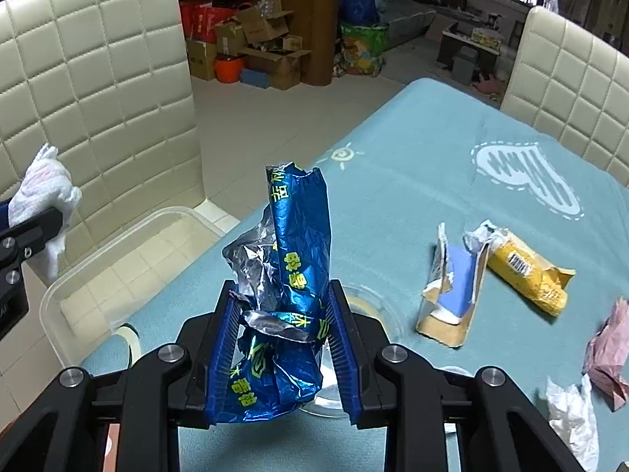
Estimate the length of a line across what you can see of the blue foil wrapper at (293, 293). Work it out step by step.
True span: about 2.9 cm
Opposite edges: (237, 292), (326, 294)
Span in the image = sqrt((326 - 237)^2 + (294 - 292)^2) = 89 px
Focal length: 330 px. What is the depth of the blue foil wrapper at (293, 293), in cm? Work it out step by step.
Distance = focal length * true span / span in the image = 330 * 2.9 / 89 = 10.8 cm
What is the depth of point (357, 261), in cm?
23.2
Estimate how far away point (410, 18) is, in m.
3.029
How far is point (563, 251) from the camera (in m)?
0.235
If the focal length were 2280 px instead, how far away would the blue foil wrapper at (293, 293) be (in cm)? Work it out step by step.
Distance = focal length * true span / span in the image = 2280 * 2.9 / 89 = 74.3 cm
